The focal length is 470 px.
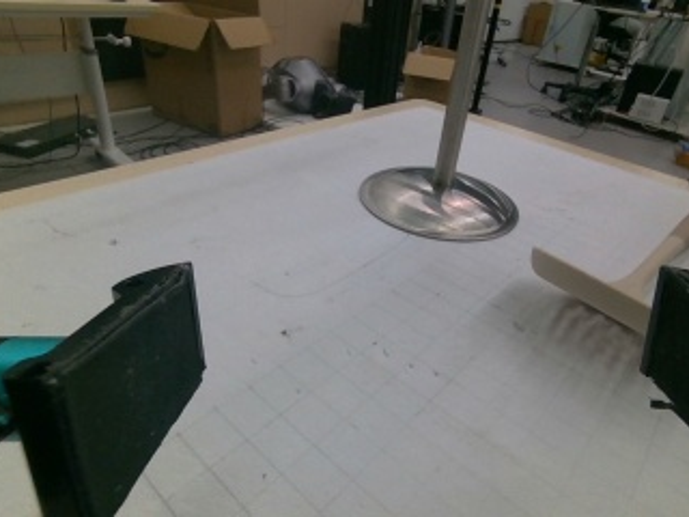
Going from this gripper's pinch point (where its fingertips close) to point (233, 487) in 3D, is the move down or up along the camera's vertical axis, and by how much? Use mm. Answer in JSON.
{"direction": "down", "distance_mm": 88}

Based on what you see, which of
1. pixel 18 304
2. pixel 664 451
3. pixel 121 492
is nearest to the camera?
pixel 121 492

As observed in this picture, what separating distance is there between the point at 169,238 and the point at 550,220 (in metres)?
0.333

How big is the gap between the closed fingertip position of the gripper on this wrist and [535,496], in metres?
0.145

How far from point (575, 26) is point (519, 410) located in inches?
172.83

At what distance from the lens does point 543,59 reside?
396.6cm

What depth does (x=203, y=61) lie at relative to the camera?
201.2 centimetres

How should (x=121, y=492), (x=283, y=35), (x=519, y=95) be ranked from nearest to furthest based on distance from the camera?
(x=121, y=492) < (x=283, y=35) < (x=519, y=95)

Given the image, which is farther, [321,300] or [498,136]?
[498,136]

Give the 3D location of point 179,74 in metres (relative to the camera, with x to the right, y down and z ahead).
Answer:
(-0.734, -0.825, 2.135)

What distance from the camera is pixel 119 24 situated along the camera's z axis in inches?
81.78

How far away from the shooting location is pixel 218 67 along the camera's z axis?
200.2cm

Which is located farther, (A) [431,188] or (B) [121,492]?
(A) [431,188]

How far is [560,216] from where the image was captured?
17.25 inches

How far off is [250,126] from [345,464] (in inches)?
87.33

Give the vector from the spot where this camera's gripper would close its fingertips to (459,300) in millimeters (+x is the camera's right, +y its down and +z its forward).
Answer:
(61, 21, 201)

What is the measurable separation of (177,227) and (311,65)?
2.294 metres

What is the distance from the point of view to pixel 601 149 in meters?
2.706

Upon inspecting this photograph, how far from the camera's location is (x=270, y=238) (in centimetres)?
36.2

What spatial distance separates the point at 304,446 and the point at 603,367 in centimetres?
18.3

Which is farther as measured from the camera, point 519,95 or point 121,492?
point 519,95

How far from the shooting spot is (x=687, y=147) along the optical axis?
106.72 inches

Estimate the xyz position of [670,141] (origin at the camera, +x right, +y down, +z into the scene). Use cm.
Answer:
(219.3, -79.1, 298.3)

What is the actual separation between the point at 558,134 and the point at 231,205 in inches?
116.43

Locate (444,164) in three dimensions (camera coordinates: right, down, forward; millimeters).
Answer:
(90, -84, 415)

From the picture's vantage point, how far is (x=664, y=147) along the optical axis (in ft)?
9.371

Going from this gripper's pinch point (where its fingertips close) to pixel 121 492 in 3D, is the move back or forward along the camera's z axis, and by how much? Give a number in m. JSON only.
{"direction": "back", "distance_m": 0.048}
